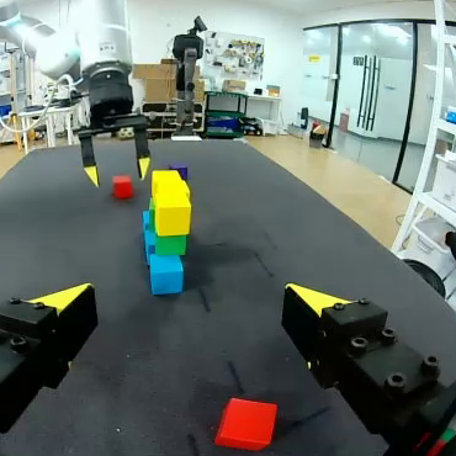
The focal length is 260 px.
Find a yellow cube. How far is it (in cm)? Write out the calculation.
Pixel: (173, 205)
Edges: (172, 186), (172, 236)
Size in pixels = 236 - 186 = 50 px
Physical size ~ 4.8 cm
Distance = focal length * physical size / size in pixels = 260 * 4.8 / 50 = 25.0 cm
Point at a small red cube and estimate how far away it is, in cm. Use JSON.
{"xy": [121, 181], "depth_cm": 42.2}
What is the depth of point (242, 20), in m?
3.804
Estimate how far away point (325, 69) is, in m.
3.869
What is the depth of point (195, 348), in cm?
19.0
